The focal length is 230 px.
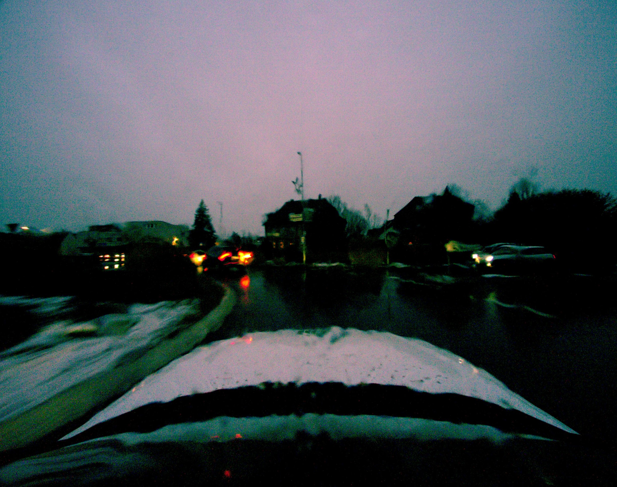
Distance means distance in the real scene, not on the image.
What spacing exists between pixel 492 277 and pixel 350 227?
13736 mm

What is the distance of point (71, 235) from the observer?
7935cm

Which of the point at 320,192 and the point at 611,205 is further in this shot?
the point at 611,205

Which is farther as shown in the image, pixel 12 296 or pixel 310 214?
pixel 310 214

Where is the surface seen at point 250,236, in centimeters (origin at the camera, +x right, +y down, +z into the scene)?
(-916, -81, 3375)

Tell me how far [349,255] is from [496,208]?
12.9 m

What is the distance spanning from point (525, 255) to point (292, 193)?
14.7m

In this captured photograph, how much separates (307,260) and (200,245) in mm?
36996

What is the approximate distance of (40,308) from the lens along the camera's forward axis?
368cm

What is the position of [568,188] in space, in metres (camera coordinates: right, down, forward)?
(29.23, -6.07, 26.36)

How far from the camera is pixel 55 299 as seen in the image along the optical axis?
15.1 ft

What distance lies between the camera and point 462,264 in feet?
50.5

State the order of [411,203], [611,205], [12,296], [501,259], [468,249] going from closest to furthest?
[12,296] < [468,249] < [501,259] < [611,205] < [411,203]

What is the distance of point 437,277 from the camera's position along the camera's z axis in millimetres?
9837

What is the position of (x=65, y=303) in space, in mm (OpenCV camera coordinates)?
(-4237, 1039, 3948)

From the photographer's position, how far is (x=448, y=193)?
20.6 metres

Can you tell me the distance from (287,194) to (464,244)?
1201 cm

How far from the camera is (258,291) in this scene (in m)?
7.36

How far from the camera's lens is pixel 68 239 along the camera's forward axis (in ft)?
257

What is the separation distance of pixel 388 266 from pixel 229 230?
98.9 ft

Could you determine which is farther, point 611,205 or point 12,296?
point 611,205

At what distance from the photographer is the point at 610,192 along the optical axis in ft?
81.0

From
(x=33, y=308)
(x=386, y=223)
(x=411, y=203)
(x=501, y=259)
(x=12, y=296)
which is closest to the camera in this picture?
(x=33, y=308)
